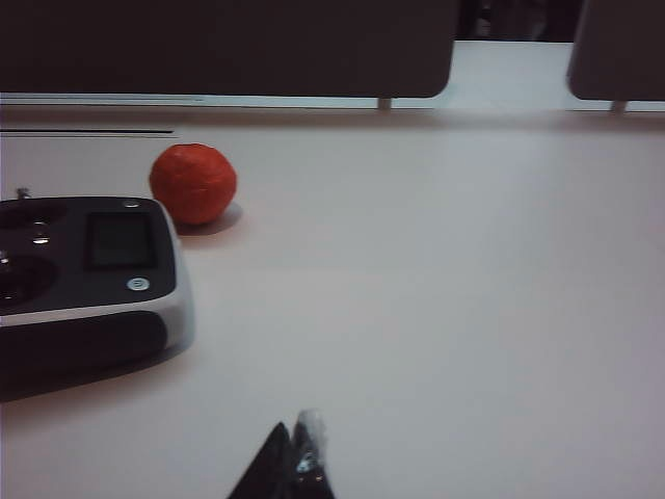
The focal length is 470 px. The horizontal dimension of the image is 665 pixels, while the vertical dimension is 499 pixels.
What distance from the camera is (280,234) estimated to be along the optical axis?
44.4cm

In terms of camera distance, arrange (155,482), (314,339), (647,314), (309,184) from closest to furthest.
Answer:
(155,482), (314,339), (647,314), (309,184)

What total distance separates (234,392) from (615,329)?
271 millimetres

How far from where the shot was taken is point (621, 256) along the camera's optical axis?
0.427 m

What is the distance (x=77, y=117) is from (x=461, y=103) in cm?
62.8

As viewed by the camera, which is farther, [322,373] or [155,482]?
[322,373]

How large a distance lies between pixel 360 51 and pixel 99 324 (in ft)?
1.996

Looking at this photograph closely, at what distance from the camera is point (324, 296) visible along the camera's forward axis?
1.200 feet

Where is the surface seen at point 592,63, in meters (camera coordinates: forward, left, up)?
(0.772, -0.414, 0.299)

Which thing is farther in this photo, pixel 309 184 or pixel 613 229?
pixel 309 184

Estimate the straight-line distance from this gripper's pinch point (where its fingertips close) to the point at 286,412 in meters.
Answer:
0.188

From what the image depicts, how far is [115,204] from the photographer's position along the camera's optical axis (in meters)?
0.385

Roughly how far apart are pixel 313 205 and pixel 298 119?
0.979 ft

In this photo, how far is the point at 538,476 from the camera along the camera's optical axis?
244 millimetres

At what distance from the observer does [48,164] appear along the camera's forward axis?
0.565 m

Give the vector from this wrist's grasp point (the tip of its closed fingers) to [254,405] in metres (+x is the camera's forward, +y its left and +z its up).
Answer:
(0.182, 0.041, -0.055)

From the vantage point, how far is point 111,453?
0.817 feet

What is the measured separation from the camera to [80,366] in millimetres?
280

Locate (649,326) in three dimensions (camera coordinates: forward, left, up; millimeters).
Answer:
(346, -227, -58)

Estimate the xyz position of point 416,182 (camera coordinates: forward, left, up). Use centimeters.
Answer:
(55.2, -9.1, 7.7)

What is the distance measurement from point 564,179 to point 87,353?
0.528 m

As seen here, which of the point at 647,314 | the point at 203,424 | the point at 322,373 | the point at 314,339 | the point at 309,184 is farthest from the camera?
the point at 309,184

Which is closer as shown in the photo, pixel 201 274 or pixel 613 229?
pixel 201 274

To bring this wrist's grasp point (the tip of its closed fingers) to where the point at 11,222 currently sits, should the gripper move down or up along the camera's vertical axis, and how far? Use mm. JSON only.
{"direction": "up", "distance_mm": 55}

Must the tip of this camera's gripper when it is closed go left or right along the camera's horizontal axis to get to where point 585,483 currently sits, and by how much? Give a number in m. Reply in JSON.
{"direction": "right", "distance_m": 0.135}

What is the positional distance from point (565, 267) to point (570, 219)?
97 millimetres

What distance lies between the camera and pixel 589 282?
15.40 inches
